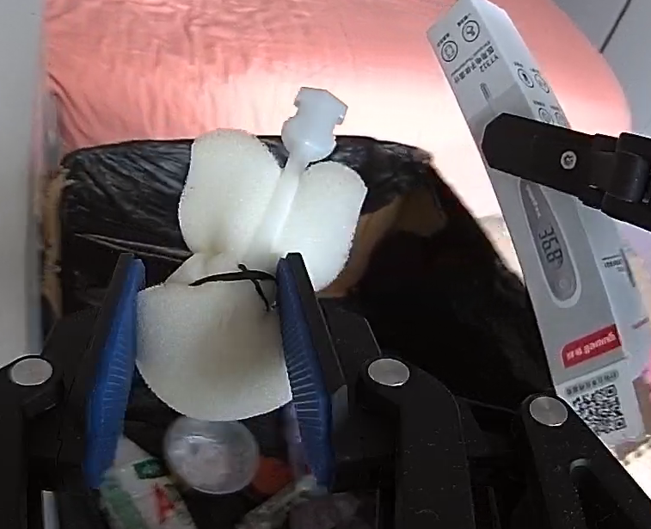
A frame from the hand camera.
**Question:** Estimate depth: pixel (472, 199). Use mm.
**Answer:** Maybe 1260 millimetres.

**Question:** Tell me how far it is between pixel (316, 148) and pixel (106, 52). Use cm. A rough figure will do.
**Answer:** approx 70 centimetres

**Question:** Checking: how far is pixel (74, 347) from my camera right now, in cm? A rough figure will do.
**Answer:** Estimated at 8 centimetres.

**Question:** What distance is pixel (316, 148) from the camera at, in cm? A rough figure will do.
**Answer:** Close to 15 centimetres.

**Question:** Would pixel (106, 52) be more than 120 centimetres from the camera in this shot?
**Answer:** No

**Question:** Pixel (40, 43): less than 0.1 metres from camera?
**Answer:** No

